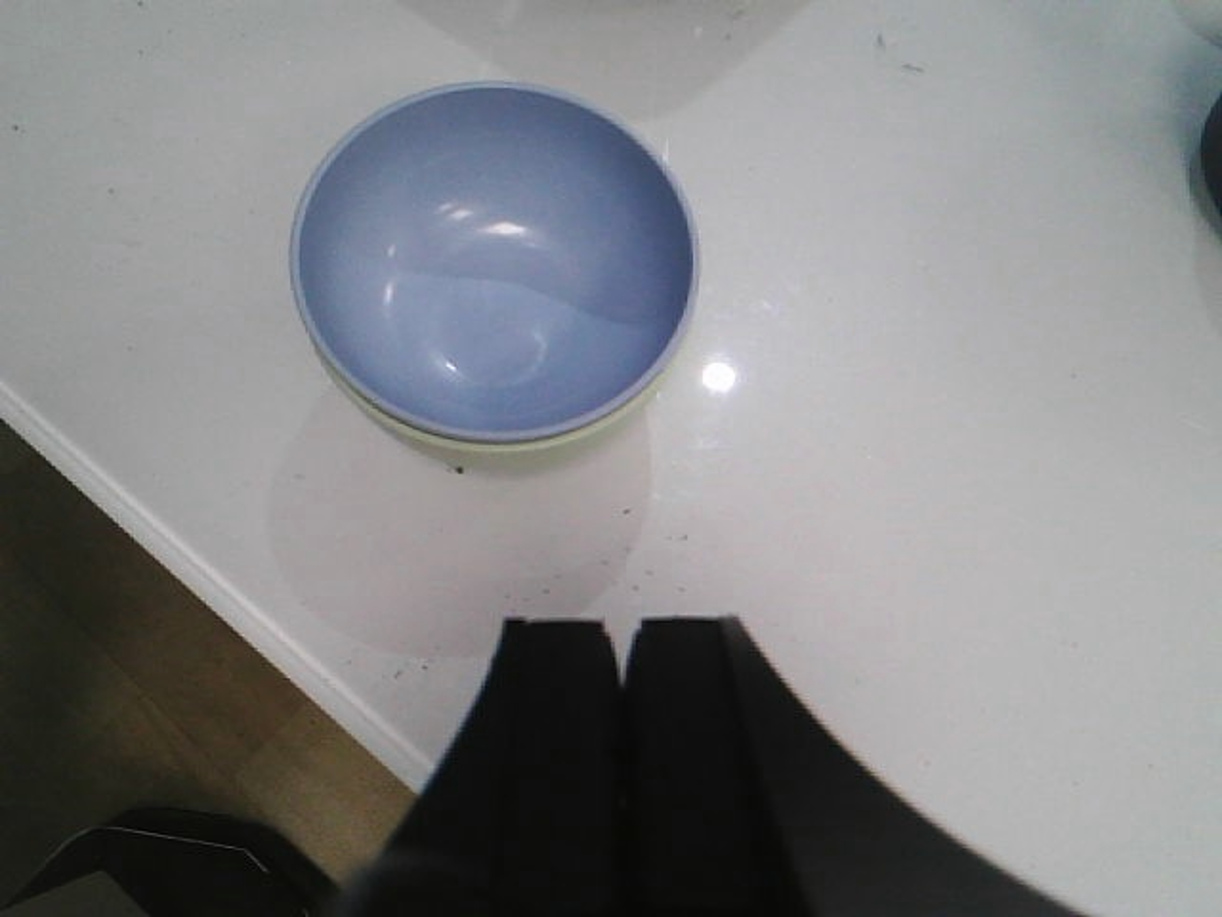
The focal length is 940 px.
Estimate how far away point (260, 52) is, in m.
0.457
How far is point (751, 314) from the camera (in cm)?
39.7
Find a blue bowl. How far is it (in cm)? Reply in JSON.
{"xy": [493, 247], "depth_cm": 37.1}
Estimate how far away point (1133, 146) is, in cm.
45.4
